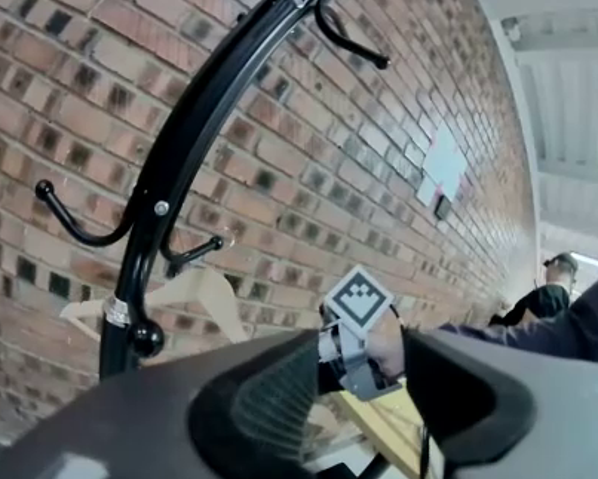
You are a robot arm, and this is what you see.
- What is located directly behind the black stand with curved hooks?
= A brick wall.
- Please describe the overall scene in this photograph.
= A black stand with ball-tipped hooks rises on the left in front of a brick wall, with a light-coloured clothes hanger near it. The dark jaws of a gripper fill the lower foreground, and beyond them is a white tag bearing a black pattern beside a person's hand. On the right, a person wearing a cap and dark clothing is visible beneath a pale ceiling.
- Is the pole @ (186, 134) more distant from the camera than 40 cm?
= no
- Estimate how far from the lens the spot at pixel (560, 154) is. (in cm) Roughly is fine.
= 124
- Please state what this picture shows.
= The picture shows a black coat stand with curved hooks in front of a brick wall, viewed from above the dark jaws of a gripper.
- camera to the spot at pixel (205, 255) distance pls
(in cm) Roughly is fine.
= 46
